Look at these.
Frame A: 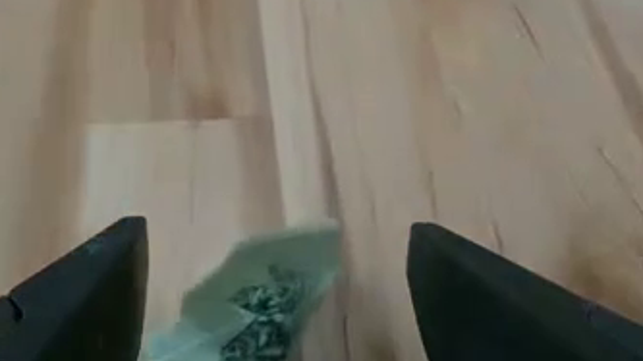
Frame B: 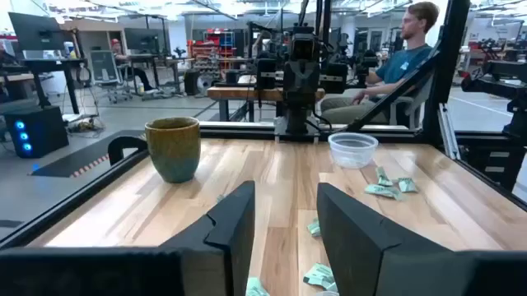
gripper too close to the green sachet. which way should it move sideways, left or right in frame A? Right
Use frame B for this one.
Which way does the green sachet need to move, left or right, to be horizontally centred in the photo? Left
